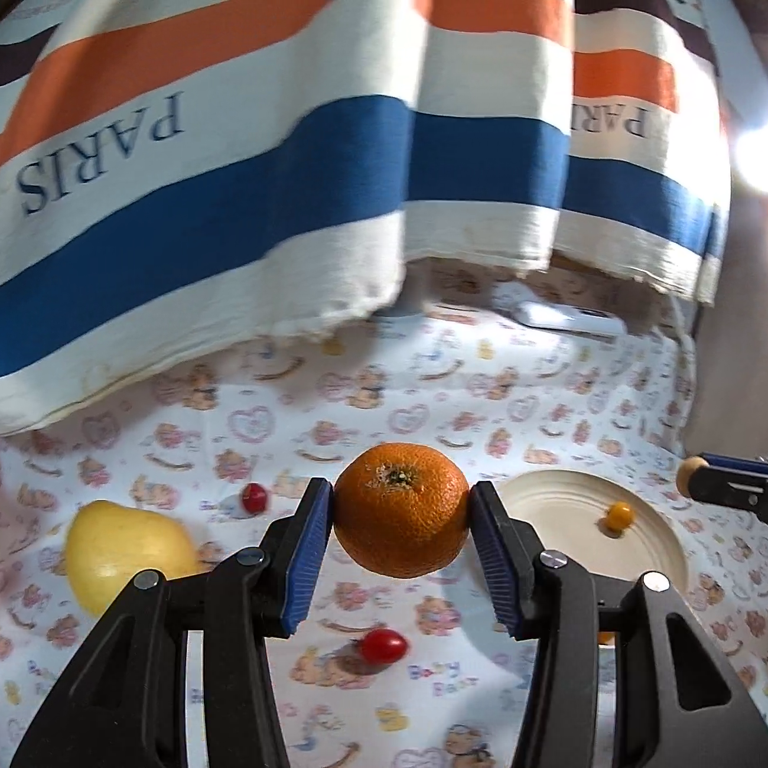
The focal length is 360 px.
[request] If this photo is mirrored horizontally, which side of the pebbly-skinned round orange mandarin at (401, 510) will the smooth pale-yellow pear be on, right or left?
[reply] right
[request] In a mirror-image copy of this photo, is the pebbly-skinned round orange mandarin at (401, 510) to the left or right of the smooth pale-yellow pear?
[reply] left
